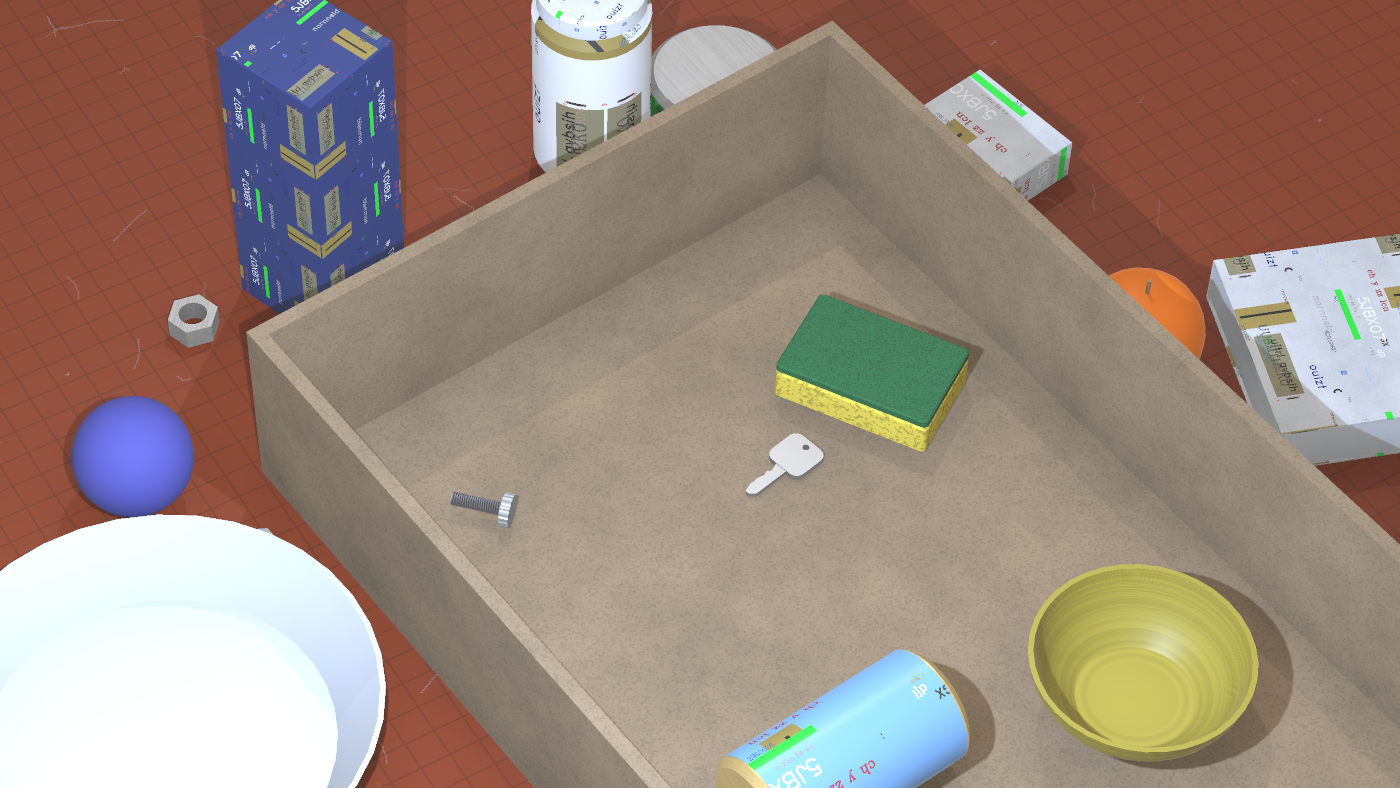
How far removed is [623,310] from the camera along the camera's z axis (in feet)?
7.09

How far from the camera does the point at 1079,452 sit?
210.1 cm

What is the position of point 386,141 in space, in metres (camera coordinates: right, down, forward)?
(-0.174, -0.140, 2.072)

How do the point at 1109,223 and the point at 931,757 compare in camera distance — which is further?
the point at 1109,223

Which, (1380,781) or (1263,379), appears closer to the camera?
(1380,781)

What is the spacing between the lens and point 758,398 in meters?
2.12

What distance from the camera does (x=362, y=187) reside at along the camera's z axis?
2.08m

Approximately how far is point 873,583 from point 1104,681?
5.45 inches

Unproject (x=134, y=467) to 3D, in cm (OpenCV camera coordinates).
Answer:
(-30.5, 4.0, 201.2)

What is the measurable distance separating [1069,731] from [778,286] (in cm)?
36.5

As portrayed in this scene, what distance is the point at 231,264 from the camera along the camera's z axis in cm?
218.0

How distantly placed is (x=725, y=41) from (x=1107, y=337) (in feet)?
1.14

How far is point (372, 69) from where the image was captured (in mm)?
2020

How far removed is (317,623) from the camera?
199.0 cm

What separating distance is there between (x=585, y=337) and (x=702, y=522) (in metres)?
0.15

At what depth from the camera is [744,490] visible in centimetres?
207.8

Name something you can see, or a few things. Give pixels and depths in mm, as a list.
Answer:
- key [788, 462]: 2087 mm
- bolt [489, 506]: 2052 mm

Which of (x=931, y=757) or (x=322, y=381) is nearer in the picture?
(x=931, y=757)
